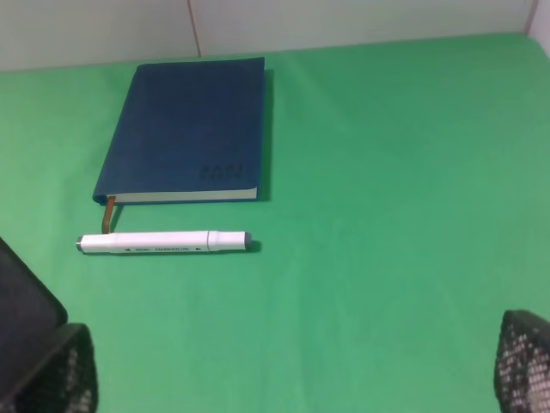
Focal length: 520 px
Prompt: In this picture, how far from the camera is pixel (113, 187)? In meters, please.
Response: 0.498m

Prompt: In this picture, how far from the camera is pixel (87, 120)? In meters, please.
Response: 0.597m

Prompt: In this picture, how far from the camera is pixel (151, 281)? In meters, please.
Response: 0.439m

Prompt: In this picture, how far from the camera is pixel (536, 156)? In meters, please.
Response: 0.506m

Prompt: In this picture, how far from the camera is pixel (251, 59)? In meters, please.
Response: 0.627m

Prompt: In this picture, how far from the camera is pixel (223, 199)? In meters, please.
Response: 0.493m

